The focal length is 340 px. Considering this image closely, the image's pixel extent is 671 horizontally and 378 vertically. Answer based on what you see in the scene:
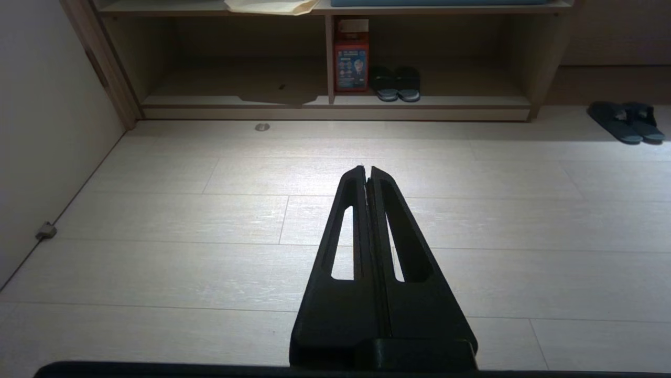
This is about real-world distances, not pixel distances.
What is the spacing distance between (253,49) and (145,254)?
1165 millimetres

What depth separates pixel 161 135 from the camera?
134.9cm

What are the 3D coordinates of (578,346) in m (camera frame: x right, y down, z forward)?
(0.519, 0.335, 0.728)

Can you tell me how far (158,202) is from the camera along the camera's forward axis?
1.077m

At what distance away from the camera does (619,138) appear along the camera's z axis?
1272 millimetres

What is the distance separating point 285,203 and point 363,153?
358mm

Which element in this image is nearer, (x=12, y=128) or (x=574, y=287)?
(x=574, y=287)

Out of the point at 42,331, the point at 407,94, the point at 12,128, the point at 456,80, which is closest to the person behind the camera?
the point at 42,331

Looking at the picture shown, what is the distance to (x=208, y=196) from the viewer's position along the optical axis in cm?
109.5

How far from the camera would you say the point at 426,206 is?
1041 millimetres

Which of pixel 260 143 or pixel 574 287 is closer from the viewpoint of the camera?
pixel 574 287

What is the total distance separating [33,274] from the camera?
89.5cm

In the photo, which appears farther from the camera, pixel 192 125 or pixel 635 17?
pixel 635 17

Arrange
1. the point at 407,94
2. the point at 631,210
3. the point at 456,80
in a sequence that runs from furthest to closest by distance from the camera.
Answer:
1. the point at 456,80
2. the point at 407,94
3. the point at 631,210

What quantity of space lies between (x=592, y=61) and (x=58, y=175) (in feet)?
7.602

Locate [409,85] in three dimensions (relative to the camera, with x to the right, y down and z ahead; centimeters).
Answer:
(29.6, -43.2, 140.4)

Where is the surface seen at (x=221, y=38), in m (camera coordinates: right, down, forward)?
(-0.568, -0.746, 1.667)

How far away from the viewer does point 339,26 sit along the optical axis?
4.584ft

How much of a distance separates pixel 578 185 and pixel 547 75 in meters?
0.432

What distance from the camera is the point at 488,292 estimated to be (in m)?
0.828

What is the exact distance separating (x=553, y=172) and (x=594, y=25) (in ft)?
3.181

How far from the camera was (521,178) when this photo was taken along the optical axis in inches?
44.32

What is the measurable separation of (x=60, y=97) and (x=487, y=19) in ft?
5.596
